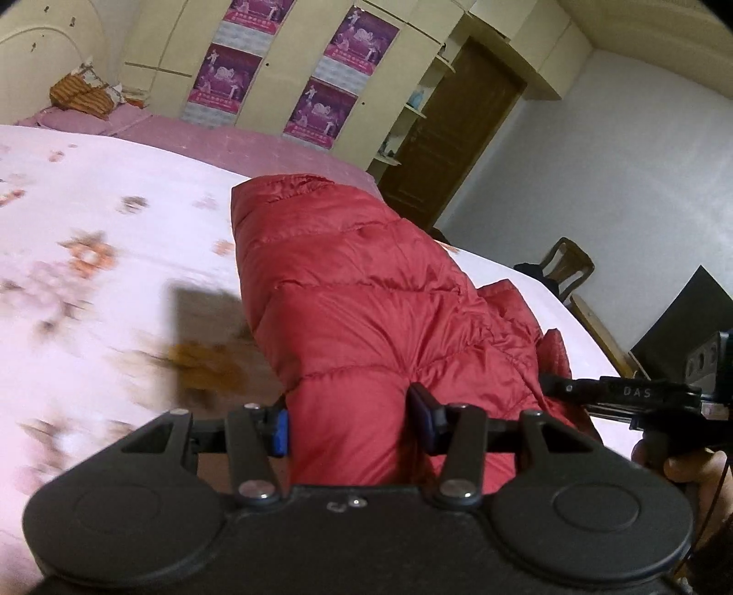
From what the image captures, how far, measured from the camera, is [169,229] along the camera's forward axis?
1.156ft

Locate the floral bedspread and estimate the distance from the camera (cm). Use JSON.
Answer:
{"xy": [92, 206], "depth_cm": 29.9}

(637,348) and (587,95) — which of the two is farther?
(587,95)

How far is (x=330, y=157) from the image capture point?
1.940 meters

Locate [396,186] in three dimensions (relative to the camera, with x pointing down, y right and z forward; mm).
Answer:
(-1157, 344, 3037)

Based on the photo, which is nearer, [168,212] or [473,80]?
[168,212]

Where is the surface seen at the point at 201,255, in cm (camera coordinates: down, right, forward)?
(-6.1, -17.6, 35.0)

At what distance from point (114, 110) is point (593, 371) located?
2174mm

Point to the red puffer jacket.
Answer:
[358, 298]

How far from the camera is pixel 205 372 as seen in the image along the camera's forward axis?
0.246 metres

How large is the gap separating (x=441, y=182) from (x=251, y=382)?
327.7 centimetres

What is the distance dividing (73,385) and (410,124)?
3051mm

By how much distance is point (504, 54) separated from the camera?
2173 mm

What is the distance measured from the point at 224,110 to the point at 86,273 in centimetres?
219.8

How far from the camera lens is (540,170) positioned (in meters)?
2.499

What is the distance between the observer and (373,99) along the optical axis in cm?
211.3

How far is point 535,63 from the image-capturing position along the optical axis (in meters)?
2.061

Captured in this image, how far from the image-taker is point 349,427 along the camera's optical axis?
0.117 meters

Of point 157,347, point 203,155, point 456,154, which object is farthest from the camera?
point 456,154
